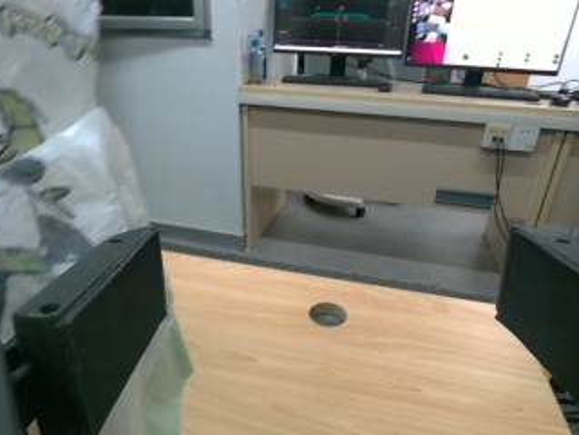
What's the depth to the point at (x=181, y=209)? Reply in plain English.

The camera is separated from the point at (x=181, y=209) by 71.1 inches.

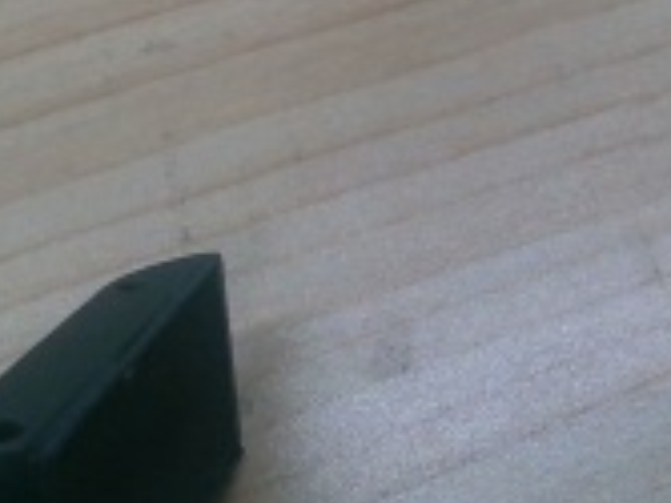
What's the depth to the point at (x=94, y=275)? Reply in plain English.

The camera is separated from the point at (x=94, y=275) by 4.7 inches.

